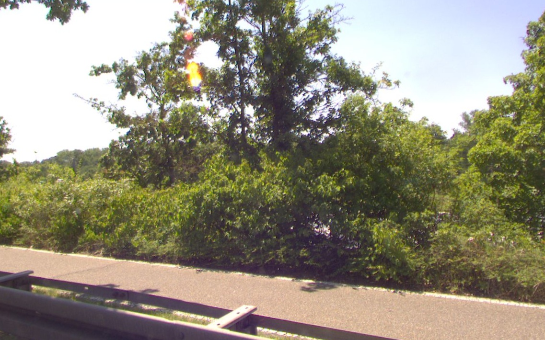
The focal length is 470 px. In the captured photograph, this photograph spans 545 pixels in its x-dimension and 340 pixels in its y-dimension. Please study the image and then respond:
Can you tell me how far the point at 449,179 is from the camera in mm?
6452

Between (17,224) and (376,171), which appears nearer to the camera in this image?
(376,171)

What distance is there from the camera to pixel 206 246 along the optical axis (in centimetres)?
695

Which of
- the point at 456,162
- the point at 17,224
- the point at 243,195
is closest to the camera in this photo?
the point at 456,162

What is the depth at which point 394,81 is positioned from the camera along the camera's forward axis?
9.15 metres

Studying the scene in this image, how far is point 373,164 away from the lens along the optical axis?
668cm

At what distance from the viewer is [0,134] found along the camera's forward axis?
58.6ft

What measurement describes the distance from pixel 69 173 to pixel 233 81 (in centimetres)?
421

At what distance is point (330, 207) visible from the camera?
6.30 metres

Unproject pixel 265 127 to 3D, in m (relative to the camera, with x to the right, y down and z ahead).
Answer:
(-0.16, -0.85, 9.87)

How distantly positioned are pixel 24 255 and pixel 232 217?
3.94 m

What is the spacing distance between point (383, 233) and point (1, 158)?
1928 centimetres

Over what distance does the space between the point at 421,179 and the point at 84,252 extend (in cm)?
583

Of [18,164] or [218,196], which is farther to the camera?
[18,164]

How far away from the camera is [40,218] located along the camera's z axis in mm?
9634

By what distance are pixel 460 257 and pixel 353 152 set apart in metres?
2.14

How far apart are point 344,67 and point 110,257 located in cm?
493

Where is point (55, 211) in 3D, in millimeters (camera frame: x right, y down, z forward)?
(-4514, 839, 9386)

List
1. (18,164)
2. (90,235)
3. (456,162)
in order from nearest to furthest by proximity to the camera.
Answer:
1. (456,162)
2. (90,235)
3. (18,164)

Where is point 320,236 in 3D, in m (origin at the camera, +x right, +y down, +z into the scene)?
(0.67, 0.91, 6.78)

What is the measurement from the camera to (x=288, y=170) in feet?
23.0

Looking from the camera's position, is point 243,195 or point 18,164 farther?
point 18,164

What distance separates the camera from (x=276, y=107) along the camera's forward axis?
9.30 metres
